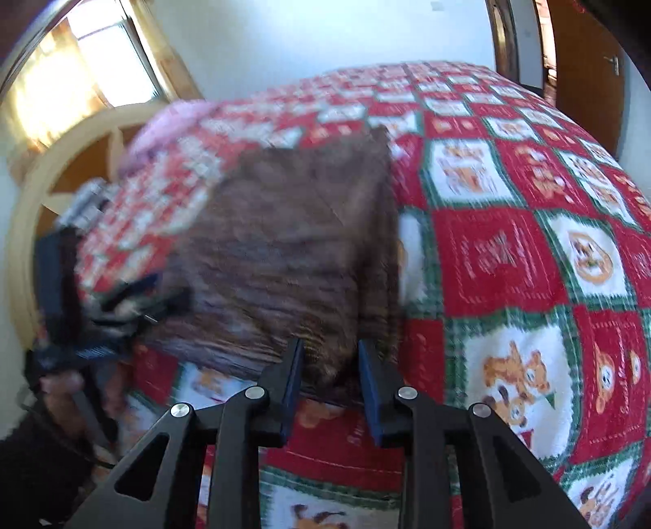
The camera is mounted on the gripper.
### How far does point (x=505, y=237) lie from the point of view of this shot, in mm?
147 mm

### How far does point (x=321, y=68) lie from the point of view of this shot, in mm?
1459 mm

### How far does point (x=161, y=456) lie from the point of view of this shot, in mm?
47 mm

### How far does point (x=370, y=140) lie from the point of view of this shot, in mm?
214 mm

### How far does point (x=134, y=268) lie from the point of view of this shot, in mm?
297 mm

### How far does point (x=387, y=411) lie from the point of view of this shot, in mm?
70 mm

